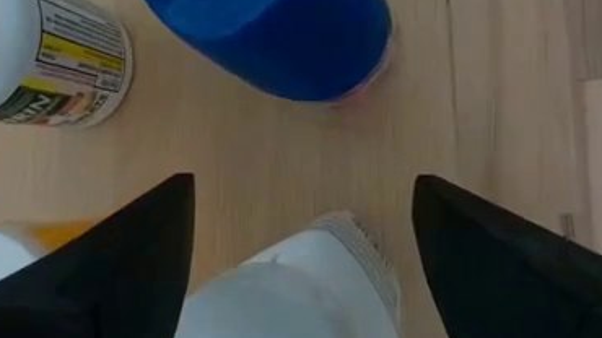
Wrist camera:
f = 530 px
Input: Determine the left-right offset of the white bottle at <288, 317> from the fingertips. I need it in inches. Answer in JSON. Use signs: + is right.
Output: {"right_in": -0.2}
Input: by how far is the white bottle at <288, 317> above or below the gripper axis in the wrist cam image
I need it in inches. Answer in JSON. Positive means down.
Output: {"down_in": 0.6}
